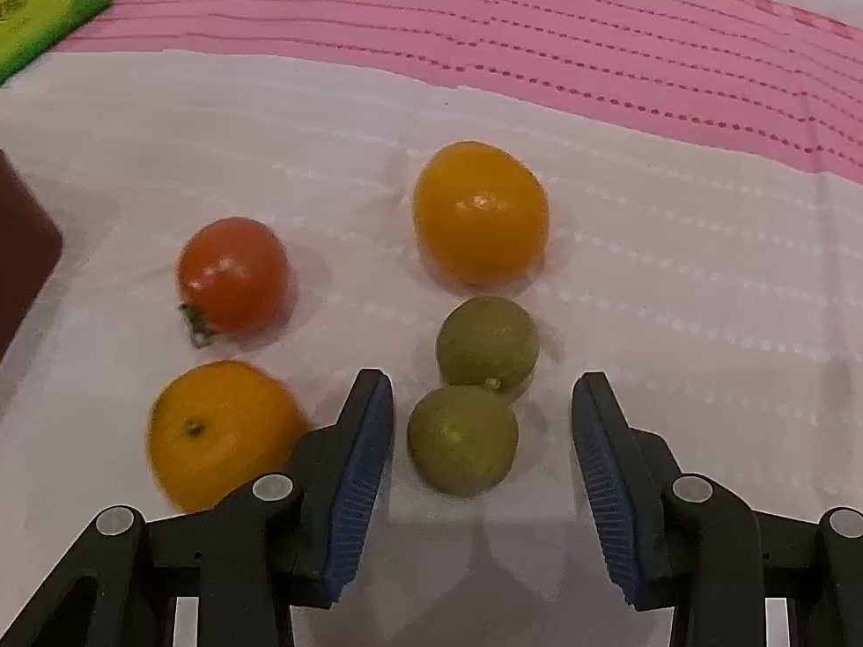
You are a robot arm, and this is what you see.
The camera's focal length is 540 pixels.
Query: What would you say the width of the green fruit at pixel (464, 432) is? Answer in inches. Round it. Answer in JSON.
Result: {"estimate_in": 1}
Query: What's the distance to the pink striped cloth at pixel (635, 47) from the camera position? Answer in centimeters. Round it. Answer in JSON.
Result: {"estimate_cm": 22}
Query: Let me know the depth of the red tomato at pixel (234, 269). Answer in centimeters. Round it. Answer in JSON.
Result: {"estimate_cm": 12}
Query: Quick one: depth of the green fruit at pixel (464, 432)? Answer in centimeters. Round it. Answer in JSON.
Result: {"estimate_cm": 10}
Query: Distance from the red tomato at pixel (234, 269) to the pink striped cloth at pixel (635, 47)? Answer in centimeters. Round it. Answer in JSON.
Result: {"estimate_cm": 19}
